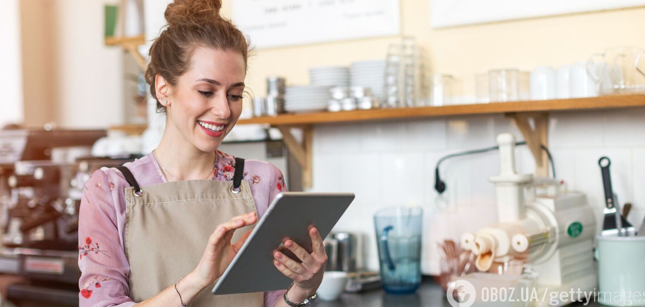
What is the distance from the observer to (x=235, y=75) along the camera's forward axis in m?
1.38

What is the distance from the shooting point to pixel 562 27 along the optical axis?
6.80 ft

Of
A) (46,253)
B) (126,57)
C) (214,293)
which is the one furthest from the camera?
(126,57)

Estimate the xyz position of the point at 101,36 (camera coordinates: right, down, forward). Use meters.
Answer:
(-1.29, -0.68, 3.98)

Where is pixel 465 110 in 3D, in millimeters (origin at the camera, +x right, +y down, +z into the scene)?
(418, -126, 2002)

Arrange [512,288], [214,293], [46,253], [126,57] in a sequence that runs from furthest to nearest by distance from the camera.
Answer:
[126,57], [46,253], [512,288], [214,293]

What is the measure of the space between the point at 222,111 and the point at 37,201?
5.22 ft

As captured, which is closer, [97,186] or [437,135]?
[97,186]

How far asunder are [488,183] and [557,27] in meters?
0.53

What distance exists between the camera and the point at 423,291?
2.22m

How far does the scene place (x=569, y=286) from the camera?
1921 millimetres

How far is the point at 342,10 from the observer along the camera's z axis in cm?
243

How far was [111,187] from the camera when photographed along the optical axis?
137cm

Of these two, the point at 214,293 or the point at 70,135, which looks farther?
the point at 70,135

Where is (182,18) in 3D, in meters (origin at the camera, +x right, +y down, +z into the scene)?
(-0.29, -0.28, 1.43)

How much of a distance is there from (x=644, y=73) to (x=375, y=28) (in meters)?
0.88

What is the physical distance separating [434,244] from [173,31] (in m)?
1.29

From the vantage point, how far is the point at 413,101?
2.21 metres

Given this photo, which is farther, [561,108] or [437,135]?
[437,135]

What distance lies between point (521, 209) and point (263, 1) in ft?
4.21

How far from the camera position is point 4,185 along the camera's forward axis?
9.23 ft

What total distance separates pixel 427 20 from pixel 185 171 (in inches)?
45.5

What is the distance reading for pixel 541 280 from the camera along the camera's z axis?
1.93 m
